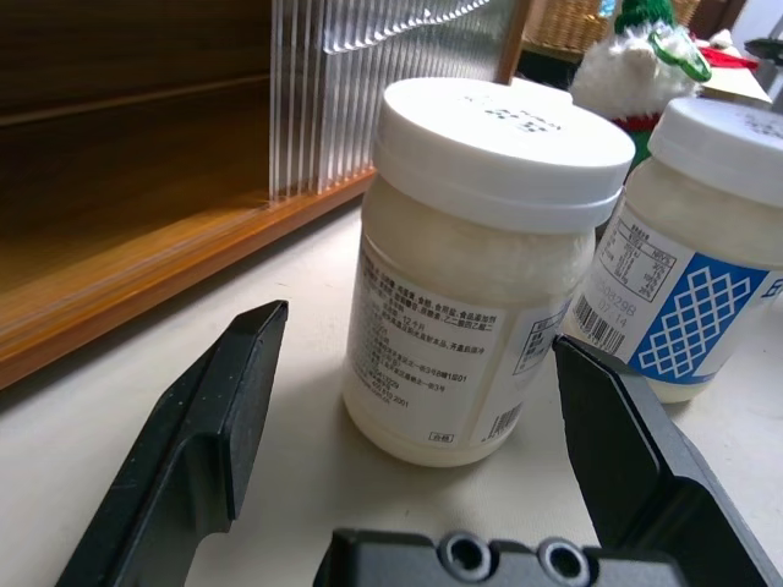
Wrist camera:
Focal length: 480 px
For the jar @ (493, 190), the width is 51 millimetres.
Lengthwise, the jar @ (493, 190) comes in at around 105 millimetres.
